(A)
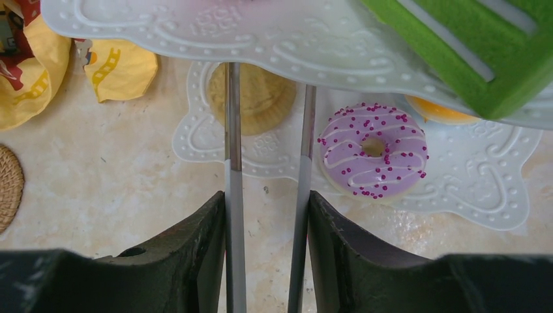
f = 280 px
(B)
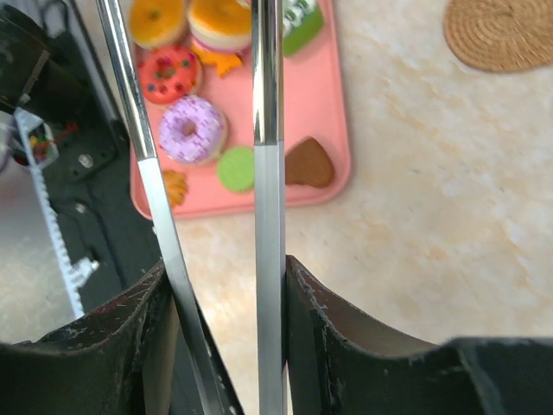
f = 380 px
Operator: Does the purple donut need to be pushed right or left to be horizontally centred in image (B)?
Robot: right
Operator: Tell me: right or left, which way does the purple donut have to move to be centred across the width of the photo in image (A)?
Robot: left
